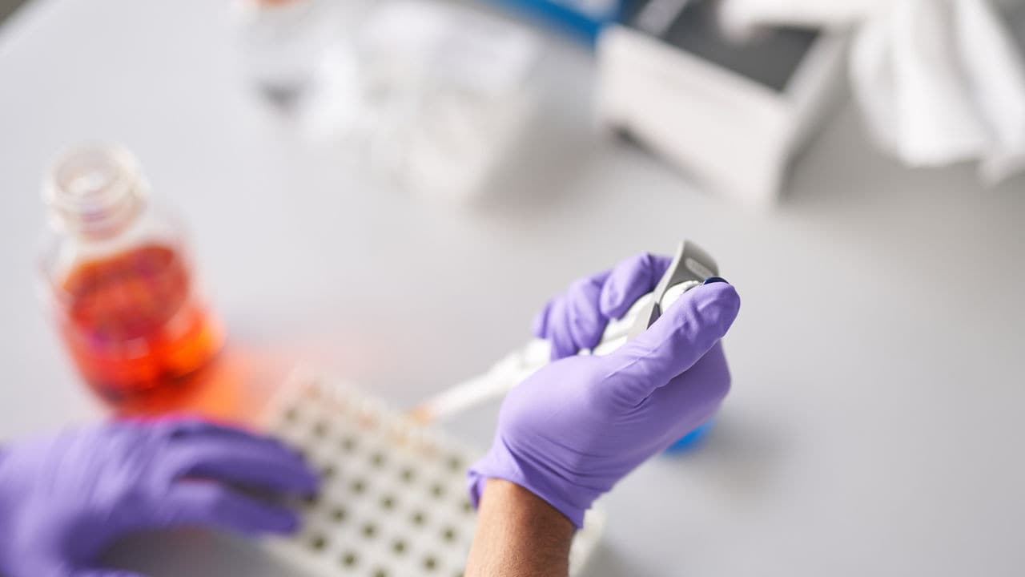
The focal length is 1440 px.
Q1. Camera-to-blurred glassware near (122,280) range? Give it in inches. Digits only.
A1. 28.8

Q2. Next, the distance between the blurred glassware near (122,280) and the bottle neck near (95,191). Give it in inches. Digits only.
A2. 2.4

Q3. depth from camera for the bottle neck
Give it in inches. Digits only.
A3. 27.0

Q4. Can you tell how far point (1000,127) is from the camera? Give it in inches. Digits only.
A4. 28.6

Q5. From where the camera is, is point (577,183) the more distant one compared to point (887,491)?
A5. Yes.

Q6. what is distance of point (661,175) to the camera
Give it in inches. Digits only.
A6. 32.0

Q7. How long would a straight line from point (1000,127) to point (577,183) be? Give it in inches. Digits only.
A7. 9.0

